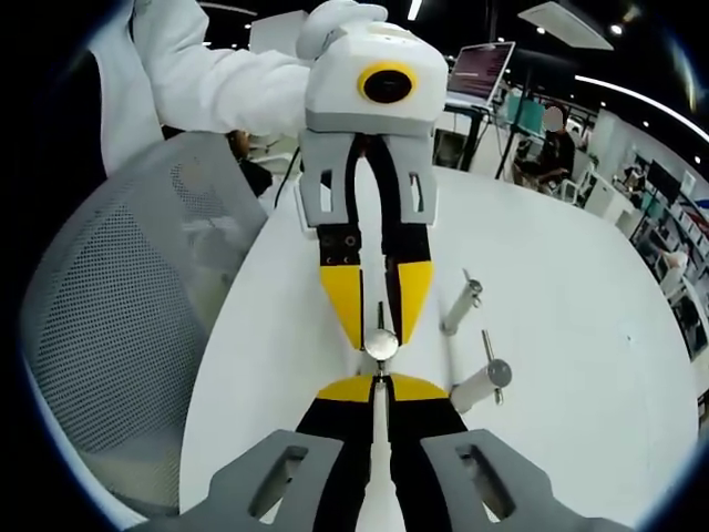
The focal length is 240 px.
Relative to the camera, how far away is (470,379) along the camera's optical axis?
0.449 ft

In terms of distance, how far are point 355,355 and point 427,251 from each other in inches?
4.25

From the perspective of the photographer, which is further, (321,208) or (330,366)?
(330,366)

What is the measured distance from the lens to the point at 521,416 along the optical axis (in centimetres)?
14.4

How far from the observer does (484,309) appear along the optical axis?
227 mm

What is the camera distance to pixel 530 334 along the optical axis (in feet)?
0.677

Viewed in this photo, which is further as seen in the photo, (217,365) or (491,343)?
(491,343)

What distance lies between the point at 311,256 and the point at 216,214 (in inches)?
5.18

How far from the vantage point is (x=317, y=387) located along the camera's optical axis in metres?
0.162

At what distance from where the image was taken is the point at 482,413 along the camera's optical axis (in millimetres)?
150

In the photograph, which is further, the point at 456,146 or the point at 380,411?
the point at 456,146

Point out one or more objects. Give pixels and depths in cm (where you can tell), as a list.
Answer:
- mesh office chair [134, 320]
- upright metal pin [383, 344]: 12.1 cm

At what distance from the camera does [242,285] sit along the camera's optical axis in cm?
22.3

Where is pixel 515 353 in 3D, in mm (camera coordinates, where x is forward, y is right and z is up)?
(191, 146, -82)

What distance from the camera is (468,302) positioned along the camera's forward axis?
16.8cm

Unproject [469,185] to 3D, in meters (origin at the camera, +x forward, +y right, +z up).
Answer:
(0.457, 0.218, 0.186)

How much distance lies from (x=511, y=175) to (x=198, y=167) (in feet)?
7.668

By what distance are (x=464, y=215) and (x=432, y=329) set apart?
0.764 ft
